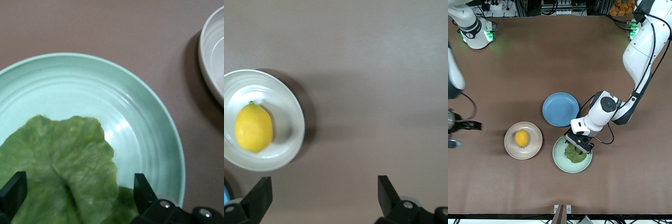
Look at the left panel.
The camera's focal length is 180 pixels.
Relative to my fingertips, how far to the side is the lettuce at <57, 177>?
Left by 0.019 m
